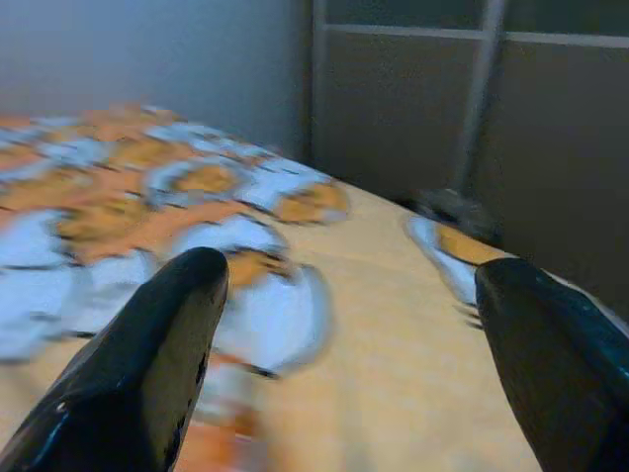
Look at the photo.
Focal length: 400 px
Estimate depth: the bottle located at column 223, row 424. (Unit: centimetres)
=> Roughly 24.0 cm from the viewpoint.
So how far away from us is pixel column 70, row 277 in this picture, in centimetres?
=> Close to 40.8 cm.
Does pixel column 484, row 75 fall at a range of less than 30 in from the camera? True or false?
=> False
